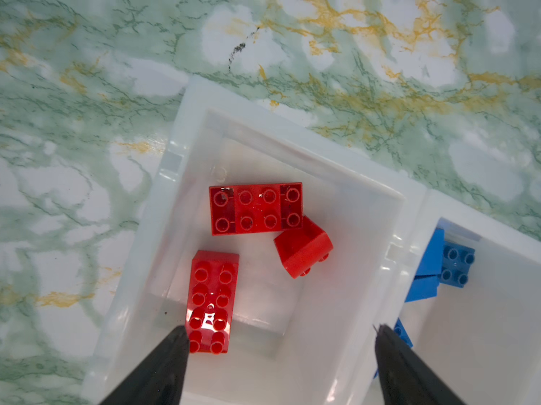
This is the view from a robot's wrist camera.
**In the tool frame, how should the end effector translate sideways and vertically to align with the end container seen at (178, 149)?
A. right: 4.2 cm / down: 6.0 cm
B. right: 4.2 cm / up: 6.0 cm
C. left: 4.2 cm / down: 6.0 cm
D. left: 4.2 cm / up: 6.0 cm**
D.

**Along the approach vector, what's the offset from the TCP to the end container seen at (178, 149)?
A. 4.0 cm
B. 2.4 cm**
A.

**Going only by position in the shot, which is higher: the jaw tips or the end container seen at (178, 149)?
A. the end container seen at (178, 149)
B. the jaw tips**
A.

